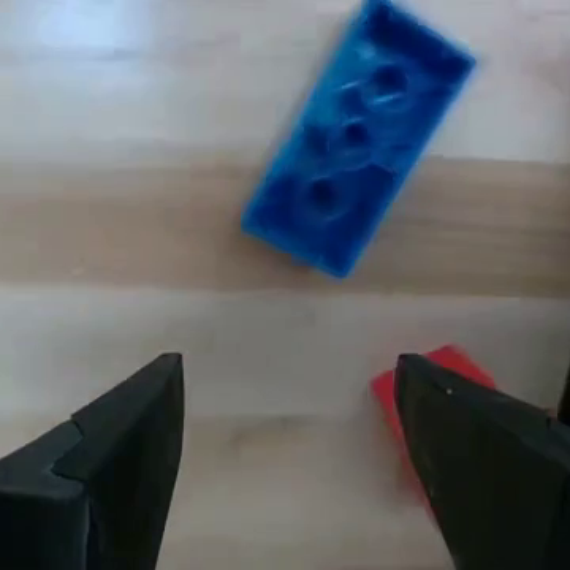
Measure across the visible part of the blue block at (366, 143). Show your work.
Real size ≈ 3.2 cm
Endpoints: (304, 108), (411, 170)
Size in the image = √((411 - 304)² + (170 - 108)²) = 124 px
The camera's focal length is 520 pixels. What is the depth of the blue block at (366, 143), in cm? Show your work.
Distance from the camera = focal length × real size / size in the image = 520 × 3.2 / 124 = 13.4 cm
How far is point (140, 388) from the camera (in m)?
0.087
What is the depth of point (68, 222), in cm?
15.3
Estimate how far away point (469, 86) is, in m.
0.151
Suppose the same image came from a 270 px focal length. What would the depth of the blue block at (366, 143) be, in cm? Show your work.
Distance from the camera = focal length × real size / size in the image = 270 × 3.2 / 124 = 7.0 cm
